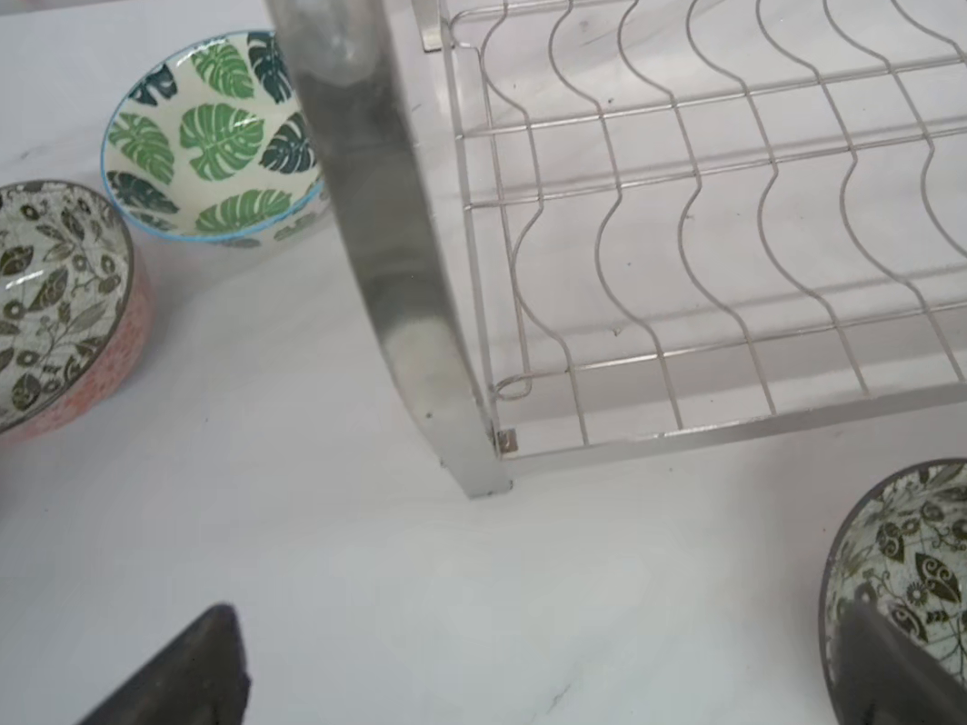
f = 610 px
The approach-axis offset between the TCP and the floral bowl @ (207,158) is 27.1 centimetres.
Relative to the jaws, the side-to-side position of the floral bowl @ (207,158) is 18.4 centimetres left.
